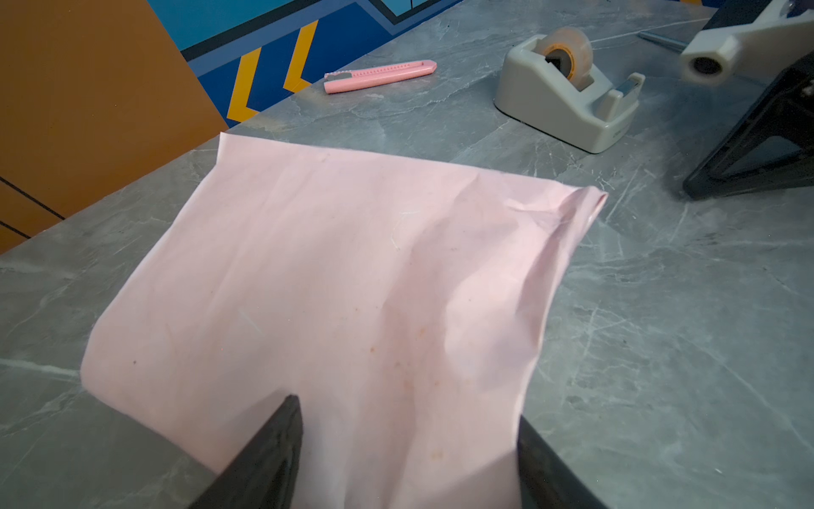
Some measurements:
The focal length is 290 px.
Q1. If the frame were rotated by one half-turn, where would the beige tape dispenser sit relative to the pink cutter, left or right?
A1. Left

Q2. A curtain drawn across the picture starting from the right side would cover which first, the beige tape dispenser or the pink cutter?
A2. The beige tape dispenser

